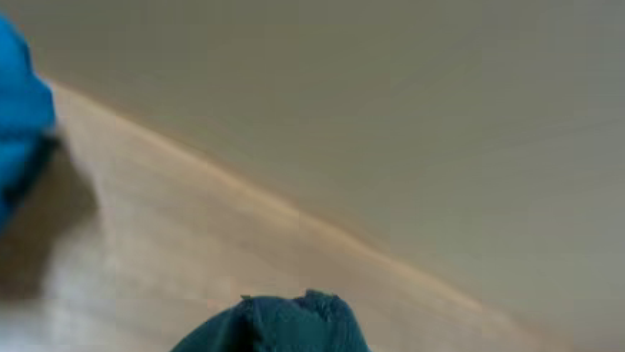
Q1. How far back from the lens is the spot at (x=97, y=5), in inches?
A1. ~18.7 in.

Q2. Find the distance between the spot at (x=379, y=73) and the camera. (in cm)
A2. ~45.1 cm.

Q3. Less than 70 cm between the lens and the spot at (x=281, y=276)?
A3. Yes.

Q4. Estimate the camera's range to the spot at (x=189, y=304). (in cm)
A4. ~48.0 cm.

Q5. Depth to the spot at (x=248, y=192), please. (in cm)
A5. ~60.1 cm.

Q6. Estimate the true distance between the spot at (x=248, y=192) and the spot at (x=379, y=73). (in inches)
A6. ~9.5 in.

